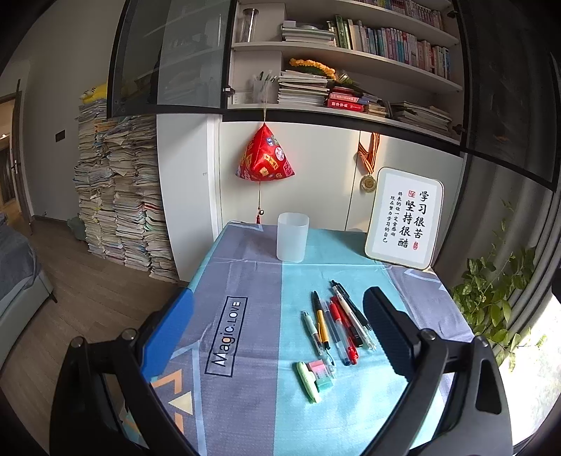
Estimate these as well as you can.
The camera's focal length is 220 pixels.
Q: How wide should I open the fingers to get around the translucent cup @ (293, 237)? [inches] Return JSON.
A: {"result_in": 2.6}
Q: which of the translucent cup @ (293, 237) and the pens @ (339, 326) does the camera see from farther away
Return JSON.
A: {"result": "translucent cup"}
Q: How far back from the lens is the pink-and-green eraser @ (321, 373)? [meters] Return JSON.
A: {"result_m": 0.248}
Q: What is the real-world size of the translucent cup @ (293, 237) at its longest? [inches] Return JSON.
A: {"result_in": 4.6}
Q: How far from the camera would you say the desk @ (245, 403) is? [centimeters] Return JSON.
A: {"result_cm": 20.3}
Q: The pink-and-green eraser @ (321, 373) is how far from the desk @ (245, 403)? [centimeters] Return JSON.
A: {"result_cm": 11.2}
